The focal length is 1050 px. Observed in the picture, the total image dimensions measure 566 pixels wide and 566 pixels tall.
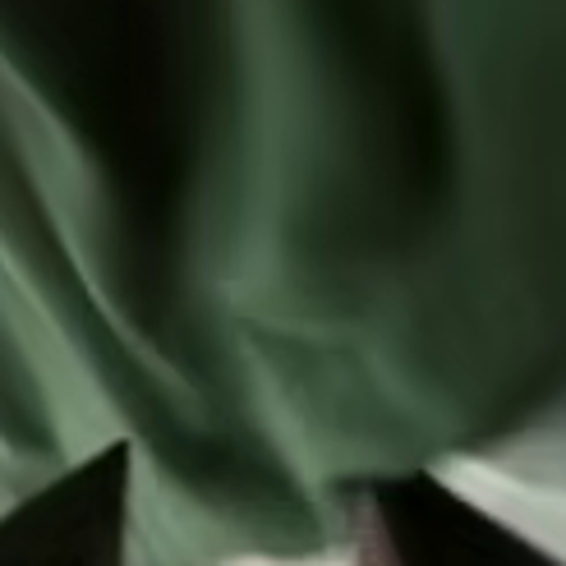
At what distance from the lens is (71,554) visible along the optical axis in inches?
5.63

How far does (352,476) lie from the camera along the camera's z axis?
17.8cm

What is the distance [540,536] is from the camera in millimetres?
165

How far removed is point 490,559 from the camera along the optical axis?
14.2 centimetres

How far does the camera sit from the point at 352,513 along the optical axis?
184mm

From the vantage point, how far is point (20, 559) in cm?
13.8

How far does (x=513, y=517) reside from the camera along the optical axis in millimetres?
166

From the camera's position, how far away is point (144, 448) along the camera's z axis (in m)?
0.212

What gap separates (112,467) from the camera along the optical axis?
177 millimetres
